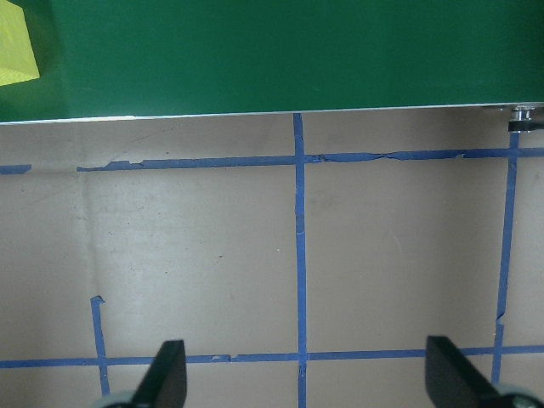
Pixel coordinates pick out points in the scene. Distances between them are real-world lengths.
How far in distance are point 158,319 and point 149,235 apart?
106 mm

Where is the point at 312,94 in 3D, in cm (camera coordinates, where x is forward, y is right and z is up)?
(36.0, 3.4, 10.0)

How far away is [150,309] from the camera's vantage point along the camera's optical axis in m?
0.475

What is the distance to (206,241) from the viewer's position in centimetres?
46.0

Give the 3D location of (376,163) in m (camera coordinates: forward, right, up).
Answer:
(0.443, 0.114, 0.045)

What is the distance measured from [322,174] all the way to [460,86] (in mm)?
163

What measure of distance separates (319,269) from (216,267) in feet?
0.400

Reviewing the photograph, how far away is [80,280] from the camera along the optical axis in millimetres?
470

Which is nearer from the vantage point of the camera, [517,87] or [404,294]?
[517,87]

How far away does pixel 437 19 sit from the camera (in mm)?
351

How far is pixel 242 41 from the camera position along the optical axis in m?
0.354

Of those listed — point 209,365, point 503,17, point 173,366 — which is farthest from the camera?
point 209,365

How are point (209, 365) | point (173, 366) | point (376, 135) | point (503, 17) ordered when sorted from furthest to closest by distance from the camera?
point (209, 365) → point (376, 135) → point (503, 17) → point (173, 366)

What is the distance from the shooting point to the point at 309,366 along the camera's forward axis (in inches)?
19.18

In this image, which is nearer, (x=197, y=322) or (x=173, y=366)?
(x=173, y=366)

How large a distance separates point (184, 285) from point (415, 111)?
0.332m

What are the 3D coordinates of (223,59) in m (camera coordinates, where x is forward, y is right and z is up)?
(0.357, -0.048, 0.130)

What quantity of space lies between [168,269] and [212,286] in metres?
0.056

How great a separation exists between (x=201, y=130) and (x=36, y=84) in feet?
0.526

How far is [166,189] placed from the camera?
450mm

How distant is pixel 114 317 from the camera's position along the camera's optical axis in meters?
0.478

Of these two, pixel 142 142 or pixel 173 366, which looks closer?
pixel 173 366

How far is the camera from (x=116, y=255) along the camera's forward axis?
1.522 ft
